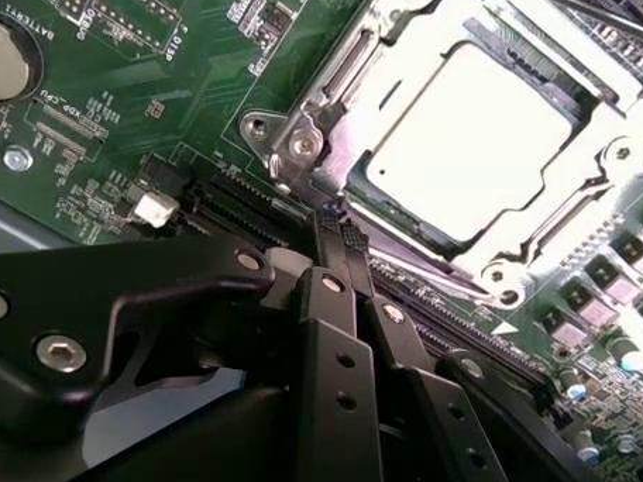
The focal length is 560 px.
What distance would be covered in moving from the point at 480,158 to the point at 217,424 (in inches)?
4.06

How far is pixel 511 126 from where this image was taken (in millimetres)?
147

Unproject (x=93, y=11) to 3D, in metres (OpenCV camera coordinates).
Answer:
(-0.057, -0.057, 0.139)

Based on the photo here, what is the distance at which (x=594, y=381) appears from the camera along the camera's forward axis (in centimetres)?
19.3

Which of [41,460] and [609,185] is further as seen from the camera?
[609,185]

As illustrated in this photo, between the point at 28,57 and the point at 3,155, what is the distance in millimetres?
32

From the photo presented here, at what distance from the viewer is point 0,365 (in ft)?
0.21

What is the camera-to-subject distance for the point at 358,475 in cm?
7.0

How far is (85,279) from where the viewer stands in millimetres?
84

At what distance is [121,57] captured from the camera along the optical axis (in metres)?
0.14

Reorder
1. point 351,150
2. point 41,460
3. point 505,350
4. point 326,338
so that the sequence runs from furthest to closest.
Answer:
point 505,350 → point 351,150 → point 326,338 → point 41,460

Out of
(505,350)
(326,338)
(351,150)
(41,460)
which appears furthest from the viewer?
(505,350)

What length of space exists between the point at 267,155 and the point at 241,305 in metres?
0.06

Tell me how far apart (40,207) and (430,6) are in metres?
0.12

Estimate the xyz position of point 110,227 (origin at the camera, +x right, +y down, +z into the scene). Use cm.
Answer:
(-6.4, -0.4, 16.7)

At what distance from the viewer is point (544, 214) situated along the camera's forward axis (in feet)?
0.53

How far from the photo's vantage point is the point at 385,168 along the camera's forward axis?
15.0cm

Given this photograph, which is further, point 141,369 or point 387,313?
point 387,313

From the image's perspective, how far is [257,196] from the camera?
16.2 centimetres

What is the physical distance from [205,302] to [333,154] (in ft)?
0.20

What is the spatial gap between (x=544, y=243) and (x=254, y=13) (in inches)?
4.00

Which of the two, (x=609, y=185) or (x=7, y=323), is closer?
(x=7, y=323)

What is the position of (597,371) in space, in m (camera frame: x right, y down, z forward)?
(0.094, 0.045, 0.194)
